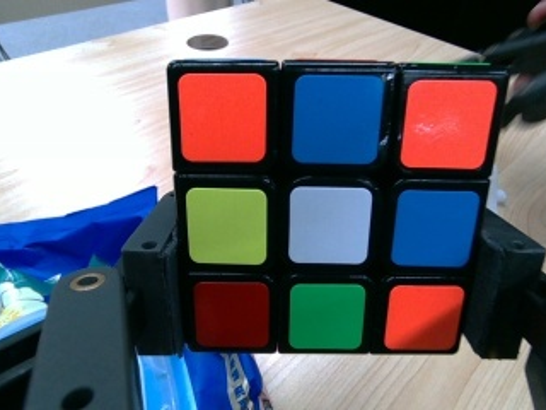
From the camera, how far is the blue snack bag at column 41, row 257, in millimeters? 187 mm.
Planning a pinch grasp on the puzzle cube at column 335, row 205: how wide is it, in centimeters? 6.3 cm.
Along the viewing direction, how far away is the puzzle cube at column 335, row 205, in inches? 3.0 in.
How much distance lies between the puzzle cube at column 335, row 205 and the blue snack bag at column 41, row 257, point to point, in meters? 0.174 m.
